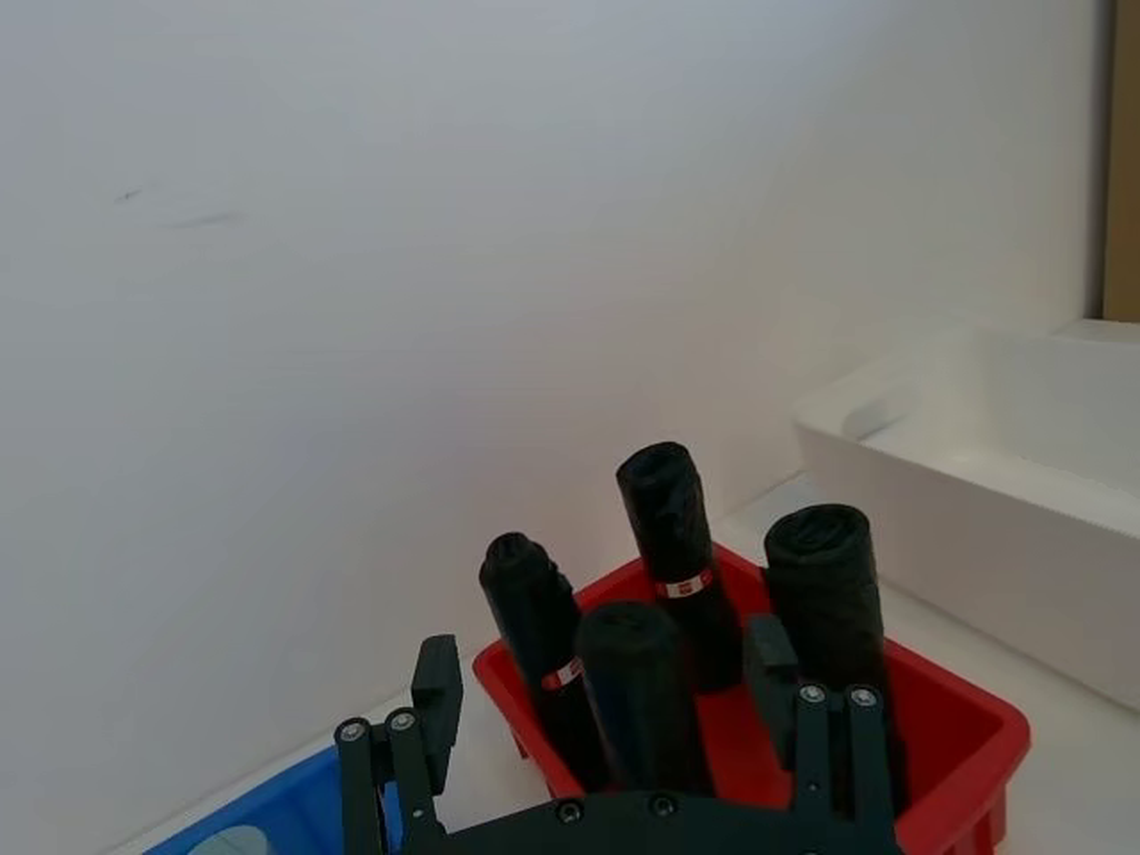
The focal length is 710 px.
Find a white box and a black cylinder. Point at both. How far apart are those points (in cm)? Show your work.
White box: at (984, 446), depth ≈ 58.1 cm
Black cylinder: at (631, 651), depth ≈ 26.1 cm
Gap in the image plane ≈ 32.7 cm
Depth gap = 58.1 − 26.1 = 32.0 cm
Total distance = √(gap in the image plane² + depth gap²) = √(32.7² + 32.0²) = 45.8 cm
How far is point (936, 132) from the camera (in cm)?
64.7
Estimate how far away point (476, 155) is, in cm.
46.5
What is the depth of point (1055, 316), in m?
0.797
